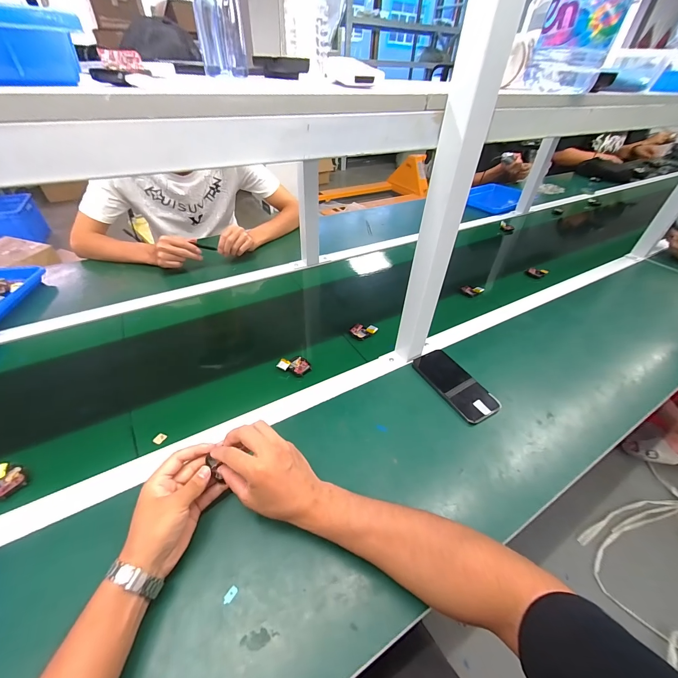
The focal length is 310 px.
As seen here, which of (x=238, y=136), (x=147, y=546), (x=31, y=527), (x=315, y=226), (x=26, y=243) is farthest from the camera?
(x=26, y=243)

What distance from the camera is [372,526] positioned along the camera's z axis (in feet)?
1.11

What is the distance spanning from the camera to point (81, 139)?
0.766 feet

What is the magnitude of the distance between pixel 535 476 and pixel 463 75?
20.34 inches

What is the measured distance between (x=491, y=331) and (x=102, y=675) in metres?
0.73

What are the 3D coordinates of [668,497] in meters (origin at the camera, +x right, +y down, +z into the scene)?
(1.078, 0.519, 1.014)

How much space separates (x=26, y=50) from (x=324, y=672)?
578 mm

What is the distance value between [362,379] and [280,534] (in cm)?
27.4

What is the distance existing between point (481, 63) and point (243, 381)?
533 mm

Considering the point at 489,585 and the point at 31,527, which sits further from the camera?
the point at 31,527

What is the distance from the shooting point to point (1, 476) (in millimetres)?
411

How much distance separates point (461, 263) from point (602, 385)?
1.04 m

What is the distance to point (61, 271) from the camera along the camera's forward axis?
2.662 ft

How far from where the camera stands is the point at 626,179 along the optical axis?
138.8 centimetres

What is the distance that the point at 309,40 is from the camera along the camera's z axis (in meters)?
0.49

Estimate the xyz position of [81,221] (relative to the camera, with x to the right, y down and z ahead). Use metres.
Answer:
(-0.680, -0.311, 0.819)

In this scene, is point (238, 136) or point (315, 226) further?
point (315, 226)

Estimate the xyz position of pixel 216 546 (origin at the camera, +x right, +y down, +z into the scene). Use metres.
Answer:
(-0.146, 0.248, 0.370)

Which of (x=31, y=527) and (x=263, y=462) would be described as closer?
(x=263, y=462)

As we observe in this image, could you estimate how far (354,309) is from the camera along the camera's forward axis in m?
0.97

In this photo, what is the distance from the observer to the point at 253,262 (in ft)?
2.97

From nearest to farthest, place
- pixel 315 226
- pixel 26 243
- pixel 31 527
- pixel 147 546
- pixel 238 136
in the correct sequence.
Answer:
pixel 238 136, pixel 147 546, pixel 31 527, pixel 315 226, pixel 26 243

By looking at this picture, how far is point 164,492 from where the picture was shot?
1.149 ft
